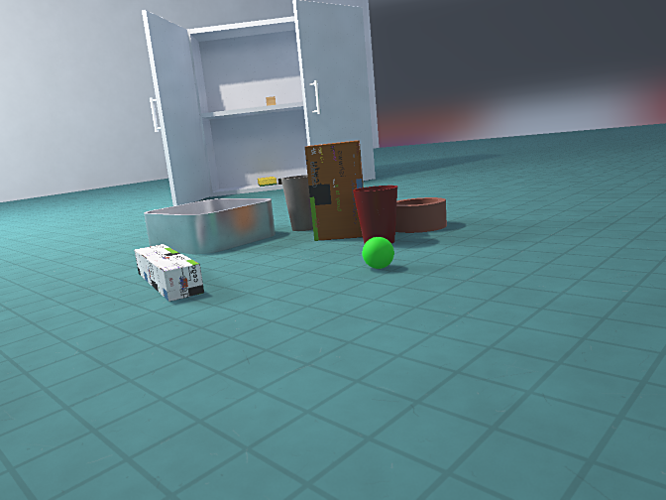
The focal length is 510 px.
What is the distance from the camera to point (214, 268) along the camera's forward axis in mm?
784

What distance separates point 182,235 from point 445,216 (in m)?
0.48

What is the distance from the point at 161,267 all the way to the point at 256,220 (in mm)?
349

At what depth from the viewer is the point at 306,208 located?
102.1 cm

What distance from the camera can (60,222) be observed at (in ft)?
5.41

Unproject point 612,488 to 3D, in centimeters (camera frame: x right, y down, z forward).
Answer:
(13.5, 11.5, 25.5)

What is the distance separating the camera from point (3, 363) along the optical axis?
1.549 ft

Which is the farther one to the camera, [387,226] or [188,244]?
[188,244]

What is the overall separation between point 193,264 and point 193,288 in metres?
0.03

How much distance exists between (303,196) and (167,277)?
440 mm

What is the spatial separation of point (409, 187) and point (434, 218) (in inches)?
28.20

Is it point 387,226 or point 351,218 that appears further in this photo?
point 351,218

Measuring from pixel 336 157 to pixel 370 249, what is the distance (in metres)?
0.27

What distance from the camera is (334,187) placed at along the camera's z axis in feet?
2.94

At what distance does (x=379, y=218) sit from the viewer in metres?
0.81

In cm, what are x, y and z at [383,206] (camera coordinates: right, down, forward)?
(7.9, -6.9, 81.0)

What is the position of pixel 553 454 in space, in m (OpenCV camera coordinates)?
(0.119, 0.111, 0.283)

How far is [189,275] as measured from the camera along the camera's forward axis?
2.089 ft

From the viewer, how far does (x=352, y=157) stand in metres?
0.88

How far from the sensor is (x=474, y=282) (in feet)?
1.95
